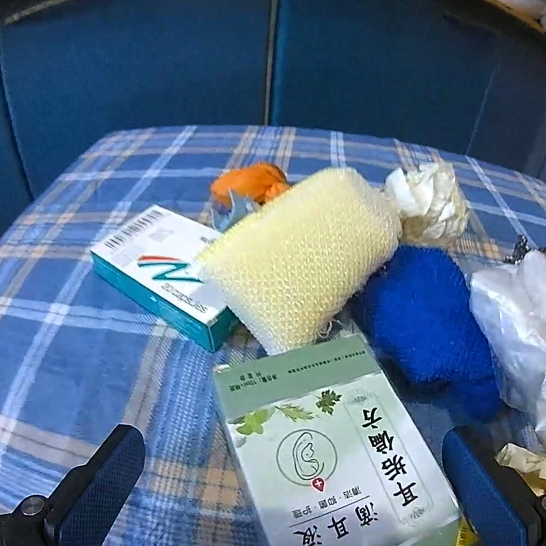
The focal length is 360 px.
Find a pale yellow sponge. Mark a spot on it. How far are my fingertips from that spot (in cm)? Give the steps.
Where the fingertips would meet: pixel (296, 417), depth ≈ 13.1 cm
Pale yellow sponge: pixel (287, 268), depth ≈ 13.3 cm
Forward = object depth - fingertip depth = 13.3 - 13.1 = 0.2 cm
Right of the fingertips ≈ -0.3 cm
Down from the fingertips ≈ -5.6 cm
Total distance = sqrt(forward^2 + right^2 + down^2) = sqrt(0.2^2 + (-0.3)^2 + (-5.6)^2) = 5.6 cm
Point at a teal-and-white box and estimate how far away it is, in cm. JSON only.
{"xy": [146, 260], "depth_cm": 15.7}
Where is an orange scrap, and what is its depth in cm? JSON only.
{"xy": [261, 182], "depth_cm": 20.4}
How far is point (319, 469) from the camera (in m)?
0.097
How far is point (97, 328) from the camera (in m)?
0.153
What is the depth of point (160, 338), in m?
0.153
